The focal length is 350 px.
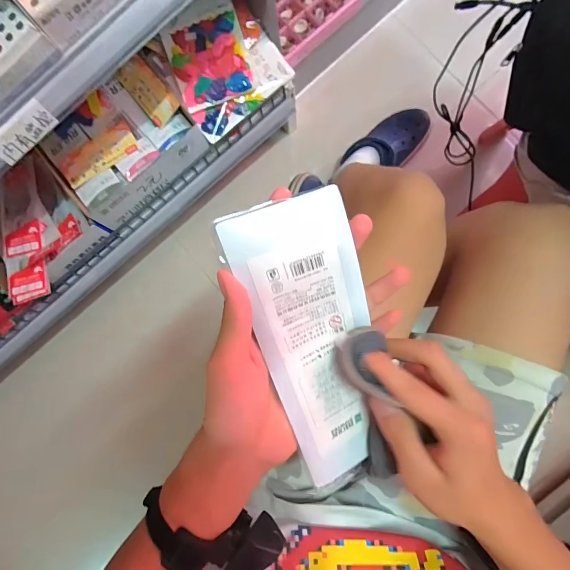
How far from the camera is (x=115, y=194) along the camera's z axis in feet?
2.269

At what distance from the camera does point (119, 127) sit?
0.699 m

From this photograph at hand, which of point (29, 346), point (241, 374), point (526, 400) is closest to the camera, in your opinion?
point (241, 374)

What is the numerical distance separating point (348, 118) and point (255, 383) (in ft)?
2.868

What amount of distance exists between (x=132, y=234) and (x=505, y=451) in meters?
0.763

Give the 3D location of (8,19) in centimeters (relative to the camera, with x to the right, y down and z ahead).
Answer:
(-32.3, -30.7, 43.7)

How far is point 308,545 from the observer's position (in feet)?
0.969

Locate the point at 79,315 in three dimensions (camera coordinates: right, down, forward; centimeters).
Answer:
(-56.6, 8.8, 95.1)

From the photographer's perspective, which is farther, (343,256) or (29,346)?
(29,346)

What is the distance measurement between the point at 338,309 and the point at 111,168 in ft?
2.044

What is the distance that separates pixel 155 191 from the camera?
73.5cm

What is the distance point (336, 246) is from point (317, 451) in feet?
0.509

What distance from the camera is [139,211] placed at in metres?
0.744

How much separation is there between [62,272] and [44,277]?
54 millimetres

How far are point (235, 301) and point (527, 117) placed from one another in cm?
50.5

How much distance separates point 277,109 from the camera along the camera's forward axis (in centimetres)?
80.9

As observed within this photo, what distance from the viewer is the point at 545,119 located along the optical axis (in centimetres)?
46.7

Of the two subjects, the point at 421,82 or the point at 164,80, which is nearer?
the point at 164,80

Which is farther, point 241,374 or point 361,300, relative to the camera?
point 361,300

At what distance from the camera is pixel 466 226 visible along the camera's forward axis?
0.418m

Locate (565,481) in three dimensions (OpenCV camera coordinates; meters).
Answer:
(0.641, 0.451, 0.765)

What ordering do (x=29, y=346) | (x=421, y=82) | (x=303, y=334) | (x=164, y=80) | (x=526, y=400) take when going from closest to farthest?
(x=303, y=334)
(x=526, y=400)
(x=164, y=80)
(x=29, y=346)
(x=421, y=82)

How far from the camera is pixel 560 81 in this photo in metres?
0.447
